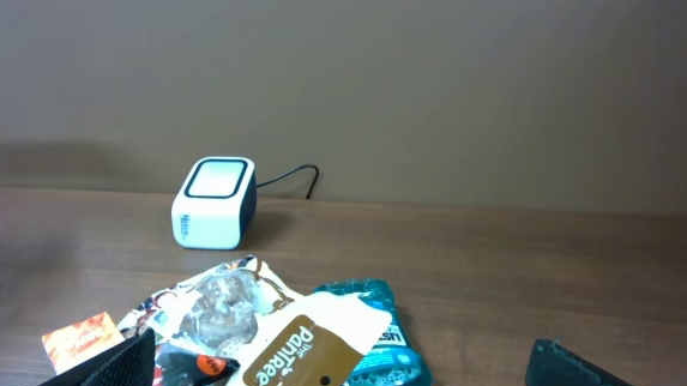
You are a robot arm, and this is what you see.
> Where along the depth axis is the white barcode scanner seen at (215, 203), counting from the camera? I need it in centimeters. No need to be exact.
48 centimeters from the camera.
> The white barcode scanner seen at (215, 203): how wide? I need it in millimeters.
Looks like 105 millimeters.
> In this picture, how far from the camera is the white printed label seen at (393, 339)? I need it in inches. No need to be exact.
Maybe 12 inches.
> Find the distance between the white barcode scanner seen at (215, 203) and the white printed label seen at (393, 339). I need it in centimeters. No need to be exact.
My estimate is 29 centimeters.
